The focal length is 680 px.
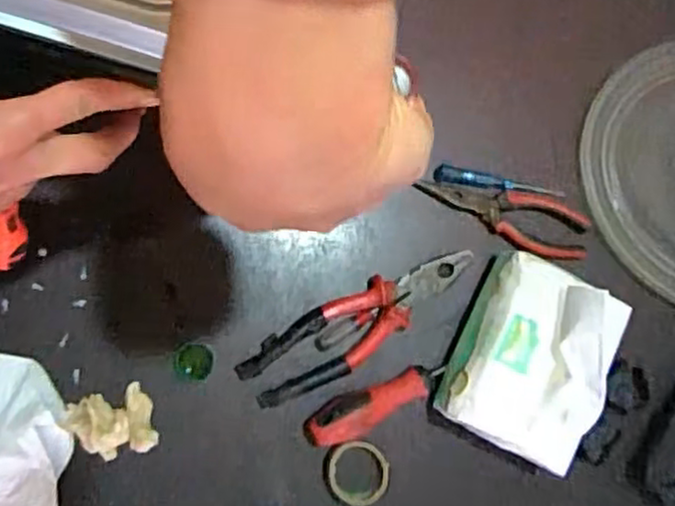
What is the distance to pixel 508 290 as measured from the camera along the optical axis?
0.56 metres

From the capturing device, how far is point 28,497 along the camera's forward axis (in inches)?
21.04

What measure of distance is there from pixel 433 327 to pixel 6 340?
0.36m

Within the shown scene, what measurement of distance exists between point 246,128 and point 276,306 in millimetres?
431

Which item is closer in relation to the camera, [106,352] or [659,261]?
[106,352]

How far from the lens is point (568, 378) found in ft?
1.80

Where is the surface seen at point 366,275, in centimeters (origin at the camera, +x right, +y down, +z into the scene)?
(1.9, 1.6, 60.9)

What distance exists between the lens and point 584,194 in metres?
0.65

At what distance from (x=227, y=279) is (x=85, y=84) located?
27.5 centimetres

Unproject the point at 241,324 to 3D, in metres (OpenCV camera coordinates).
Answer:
(-0.086, 0.058, 0.584)

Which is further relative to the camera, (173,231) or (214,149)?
(173,231)

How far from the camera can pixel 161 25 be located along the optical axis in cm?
34.0

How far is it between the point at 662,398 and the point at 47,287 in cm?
51.5

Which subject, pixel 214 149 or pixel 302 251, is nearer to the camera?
pixel 214 149

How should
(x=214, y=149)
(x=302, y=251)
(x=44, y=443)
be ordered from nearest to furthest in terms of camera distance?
(x=214, y=149) < (x=44, y=443) < (x=302, y=251)

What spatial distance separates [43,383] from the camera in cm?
54.4

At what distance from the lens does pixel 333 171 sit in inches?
7.37

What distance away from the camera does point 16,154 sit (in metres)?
0.32

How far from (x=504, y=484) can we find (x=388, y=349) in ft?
0.49

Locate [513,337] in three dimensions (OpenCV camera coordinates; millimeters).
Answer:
(124, 58, 559)

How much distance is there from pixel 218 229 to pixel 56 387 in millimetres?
186

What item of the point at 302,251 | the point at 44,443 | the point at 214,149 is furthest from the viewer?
the point at 302,251

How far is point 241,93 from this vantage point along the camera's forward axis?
164 millimetres
